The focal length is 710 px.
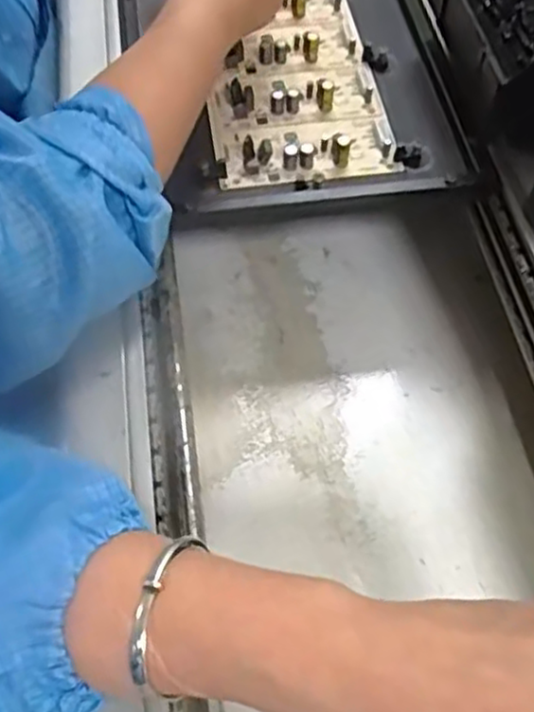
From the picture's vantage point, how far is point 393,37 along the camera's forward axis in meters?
0.594

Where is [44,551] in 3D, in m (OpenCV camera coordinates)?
(-0.088, 0.077, 0.274)

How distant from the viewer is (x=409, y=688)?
0.742 feet

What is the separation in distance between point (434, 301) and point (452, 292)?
16 mm

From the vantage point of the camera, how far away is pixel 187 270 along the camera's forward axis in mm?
575

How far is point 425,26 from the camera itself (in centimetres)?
57.6

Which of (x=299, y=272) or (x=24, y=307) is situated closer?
(x=24, y=307)

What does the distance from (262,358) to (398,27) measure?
29.8cm

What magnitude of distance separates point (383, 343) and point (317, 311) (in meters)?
0.057

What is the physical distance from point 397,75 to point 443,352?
0.705ft

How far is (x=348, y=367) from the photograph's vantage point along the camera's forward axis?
0.531 m

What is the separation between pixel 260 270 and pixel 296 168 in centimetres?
10.9

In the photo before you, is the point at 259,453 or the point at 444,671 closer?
the point at 444,671

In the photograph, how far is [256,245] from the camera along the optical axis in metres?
0.588

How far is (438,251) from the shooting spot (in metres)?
0.586

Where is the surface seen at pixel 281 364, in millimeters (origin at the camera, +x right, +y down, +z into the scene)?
(11, 7, 532)

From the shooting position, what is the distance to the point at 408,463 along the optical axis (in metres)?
0.489

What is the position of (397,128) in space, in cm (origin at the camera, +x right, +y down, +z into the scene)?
(9.1, -16.0, 51.0)

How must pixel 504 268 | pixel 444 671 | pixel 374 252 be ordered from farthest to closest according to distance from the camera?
pixel 374 252, pixel 504 268, pixel 444 671

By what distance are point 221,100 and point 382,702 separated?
0.431 meters

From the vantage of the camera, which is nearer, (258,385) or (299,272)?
(258,385)

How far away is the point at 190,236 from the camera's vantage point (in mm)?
594

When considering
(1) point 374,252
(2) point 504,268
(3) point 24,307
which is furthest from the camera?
(1) point 374,252
